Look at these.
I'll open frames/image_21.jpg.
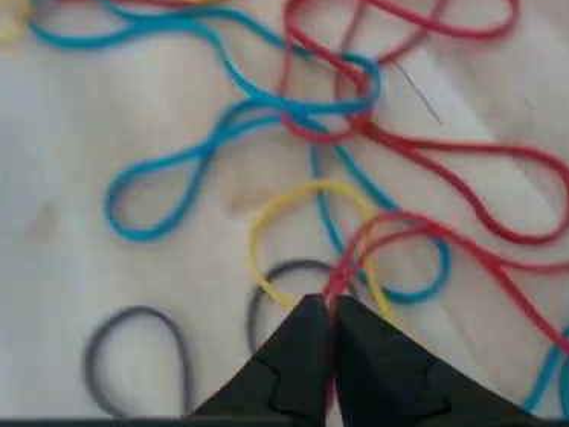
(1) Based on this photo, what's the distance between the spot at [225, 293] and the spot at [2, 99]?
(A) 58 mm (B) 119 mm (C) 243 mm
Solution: B
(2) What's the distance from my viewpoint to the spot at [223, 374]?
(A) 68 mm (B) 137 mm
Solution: B
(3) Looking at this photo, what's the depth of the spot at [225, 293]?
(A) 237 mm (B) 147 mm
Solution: B
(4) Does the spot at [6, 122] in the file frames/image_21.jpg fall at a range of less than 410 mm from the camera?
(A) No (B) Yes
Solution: B
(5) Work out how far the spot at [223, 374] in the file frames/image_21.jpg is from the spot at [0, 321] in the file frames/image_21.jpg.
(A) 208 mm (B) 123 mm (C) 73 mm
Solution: C
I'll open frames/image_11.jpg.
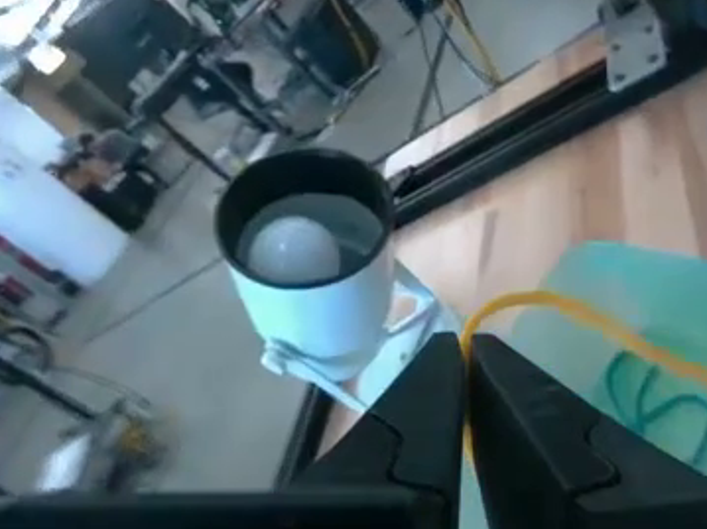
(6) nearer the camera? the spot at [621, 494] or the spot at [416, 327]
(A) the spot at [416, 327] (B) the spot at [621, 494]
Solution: B
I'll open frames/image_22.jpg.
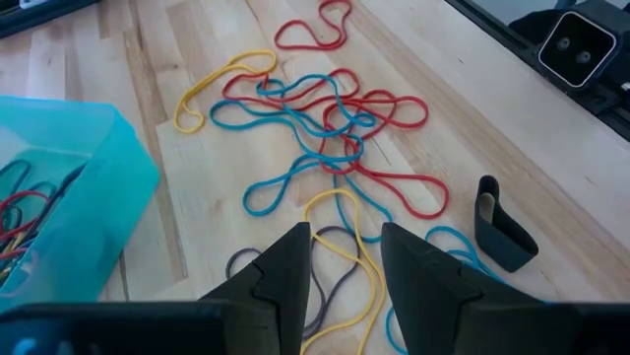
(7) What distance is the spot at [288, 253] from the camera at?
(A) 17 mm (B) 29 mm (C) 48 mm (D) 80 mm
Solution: D
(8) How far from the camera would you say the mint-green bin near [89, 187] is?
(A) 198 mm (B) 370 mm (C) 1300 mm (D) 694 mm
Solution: A
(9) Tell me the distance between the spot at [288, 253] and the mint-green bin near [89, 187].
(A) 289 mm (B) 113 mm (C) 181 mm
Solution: C
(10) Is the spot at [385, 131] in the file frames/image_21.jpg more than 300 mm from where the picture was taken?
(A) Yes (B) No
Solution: B
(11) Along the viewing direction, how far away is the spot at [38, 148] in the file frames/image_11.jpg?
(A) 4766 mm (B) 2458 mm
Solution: A
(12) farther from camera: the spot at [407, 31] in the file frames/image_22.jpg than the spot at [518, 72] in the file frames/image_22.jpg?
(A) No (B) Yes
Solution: B
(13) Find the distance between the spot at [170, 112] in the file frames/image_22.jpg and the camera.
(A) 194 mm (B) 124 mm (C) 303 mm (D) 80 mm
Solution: C
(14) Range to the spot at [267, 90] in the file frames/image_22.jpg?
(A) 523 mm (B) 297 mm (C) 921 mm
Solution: B
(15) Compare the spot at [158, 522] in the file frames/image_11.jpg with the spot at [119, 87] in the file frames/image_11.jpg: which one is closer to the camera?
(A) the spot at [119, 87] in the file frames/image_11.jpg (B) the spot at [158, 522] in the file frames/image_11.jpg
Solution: B
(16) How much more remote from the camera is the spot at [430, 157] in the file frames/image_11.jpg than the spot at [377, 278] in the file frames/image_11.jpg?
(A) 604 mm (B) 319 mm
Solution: B
